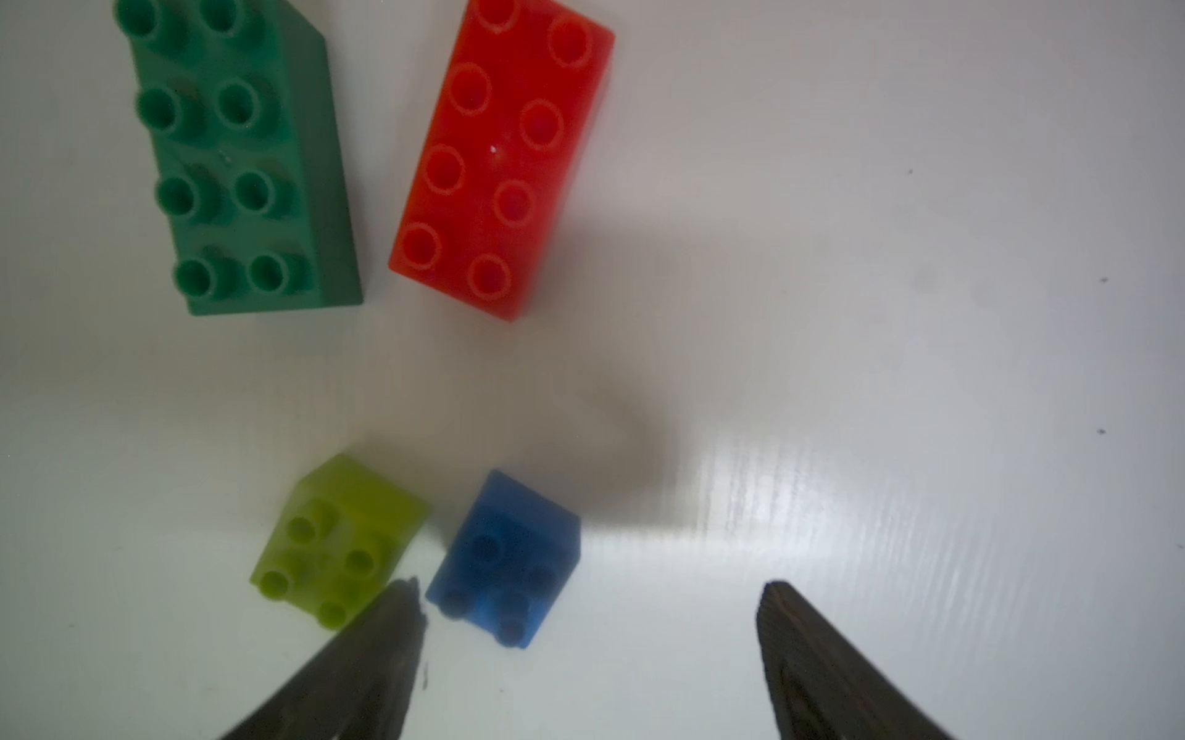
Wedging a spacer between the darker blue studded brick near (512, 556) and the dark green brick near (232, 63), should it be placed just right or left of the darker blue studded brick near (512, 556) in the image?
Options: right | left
left
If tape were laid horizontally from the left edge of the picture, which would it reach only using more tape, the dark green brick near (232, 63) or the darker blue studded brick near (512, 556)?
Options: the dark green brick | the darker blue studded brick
the darker blue studded brick
